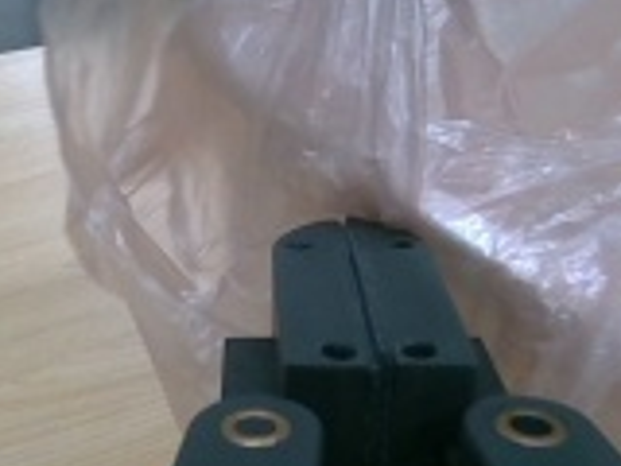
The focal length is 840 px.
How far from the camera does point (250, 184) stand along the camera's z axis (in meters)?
0.142

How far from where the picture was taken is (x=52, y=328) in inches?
11.49

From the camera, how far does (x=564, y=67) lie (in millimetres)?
153

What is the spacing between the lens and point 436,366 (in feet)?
0.262

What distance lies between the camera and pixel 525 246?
118 mm

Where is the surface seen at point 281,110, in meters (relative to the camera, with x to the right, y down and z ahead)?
(-0.005, -0.019, 0.129)

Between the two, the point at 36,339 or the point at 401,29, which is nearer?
the point at 401,29

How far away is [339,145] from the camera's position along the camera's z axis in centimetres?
12.4

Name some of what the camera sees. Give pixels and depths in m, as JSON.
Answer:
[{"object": "pink bag", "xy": [599, 130], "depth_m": 0.147}]

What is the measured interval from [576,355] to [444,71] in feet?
0.194

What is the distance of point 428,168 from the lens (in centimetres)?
12.9

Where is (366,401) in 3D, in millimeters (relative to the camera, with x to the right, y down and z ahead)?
(5, 16, 80)

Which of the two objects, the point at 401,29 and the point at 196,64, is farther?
the point at 196,64

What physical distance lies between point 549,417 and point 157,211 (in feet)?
0.343

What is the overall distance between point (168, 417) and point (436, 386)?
201mm

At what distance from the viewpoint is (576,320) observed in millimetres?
110
